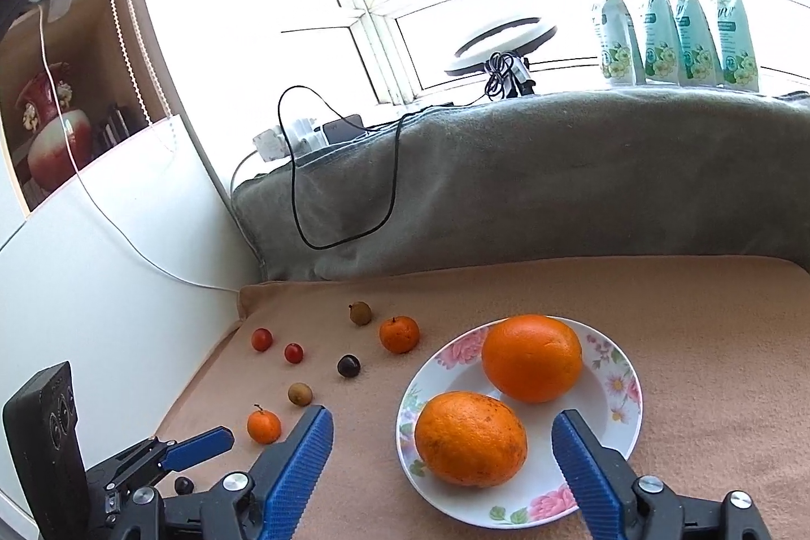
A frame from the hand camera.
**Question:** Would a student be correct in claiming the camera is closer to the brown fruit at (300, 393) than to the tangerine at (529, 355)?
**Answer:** no

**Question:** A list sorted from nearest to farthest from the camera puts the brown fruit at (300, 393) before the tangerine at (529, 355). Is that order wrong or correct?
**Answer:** wrong

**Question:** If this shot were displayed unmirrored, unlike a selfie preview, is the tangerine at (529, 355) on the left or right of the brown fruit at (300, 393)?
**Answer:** right

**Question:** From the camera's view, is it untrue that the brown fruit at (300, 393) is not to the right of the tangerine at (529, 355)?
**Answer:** no

